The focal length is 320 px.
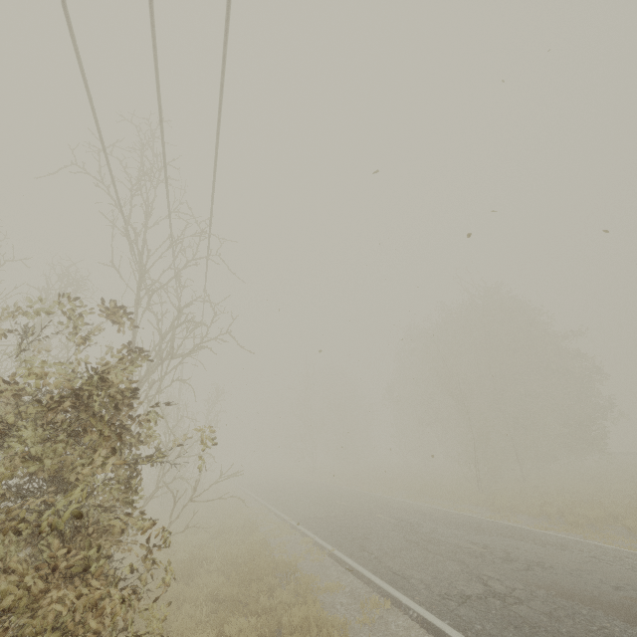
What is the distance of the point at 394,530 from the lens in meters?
12.2

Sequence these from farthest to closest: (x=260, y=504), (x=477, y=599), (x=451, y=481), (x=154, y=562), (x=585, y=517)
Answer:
1. (x=451, y=481)
2. (x=260, y=504)
3. (x=585, y=517)
4. (x=477, y=599)
5. (x=154, y=562)

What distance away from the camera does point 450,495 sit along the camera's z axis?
18.6 meters

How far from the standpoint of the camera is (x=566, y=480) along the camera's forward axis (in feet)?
73.9

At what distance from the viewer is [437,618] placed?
20.9 ft

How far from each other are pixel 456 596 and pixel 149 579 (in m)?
8.09

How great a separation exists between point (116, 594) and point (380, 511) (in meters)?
15.8

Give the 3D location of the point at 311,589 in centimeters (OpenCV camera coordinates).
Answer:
(-18, 652, 766)

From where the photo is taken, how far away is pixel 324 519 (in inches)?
596

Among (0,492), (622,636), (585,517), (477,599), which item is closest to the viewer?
(0,492)

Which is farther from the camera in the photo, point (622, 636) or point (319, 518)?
point (319, 518)

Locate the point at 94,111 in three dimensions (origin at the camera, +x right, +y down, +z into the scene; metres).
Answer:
(-4.89, -4.50, 6.93)

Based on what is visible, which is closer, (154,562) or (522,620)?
(154,562)

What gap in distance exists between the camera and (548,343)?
27.8 m

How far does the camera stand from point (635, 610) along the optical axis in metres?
5.96

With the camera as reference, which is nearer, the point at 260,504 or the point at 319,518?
the point at 319,518

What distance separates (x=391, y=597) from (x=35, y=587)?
24.8 ft

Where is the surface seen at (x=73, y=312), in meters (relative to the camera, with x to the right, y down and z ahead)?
(-3.29, -0.09, 4.27)

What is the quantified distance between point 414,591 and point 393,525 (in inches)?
237

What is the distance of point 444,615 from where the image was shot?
6.43m

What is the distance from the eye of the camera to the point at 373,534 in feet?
39.3

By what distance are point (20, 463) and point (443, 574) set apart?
31.0ft
